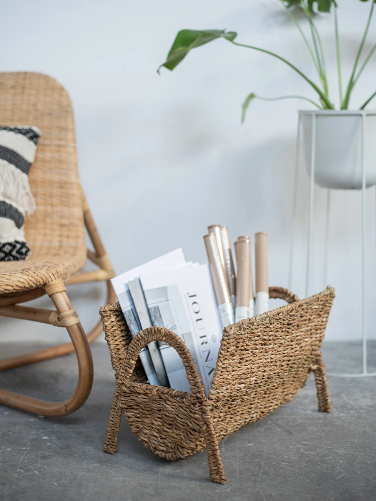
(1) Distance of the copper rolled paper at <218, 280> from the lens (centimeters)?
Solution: 167.2cm
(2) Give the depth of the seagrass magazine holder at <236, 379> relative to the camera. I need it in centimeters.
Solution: 151.1cm
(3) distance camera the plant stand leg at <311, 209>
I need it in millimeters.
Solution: 1968mm
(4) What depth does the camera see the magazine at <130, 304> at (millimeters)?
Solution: 1578mm
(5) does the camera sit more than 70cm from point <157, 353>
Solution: yes
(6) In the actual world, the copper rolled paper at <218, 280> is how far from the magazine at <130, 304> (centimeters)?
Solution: 20.6cm
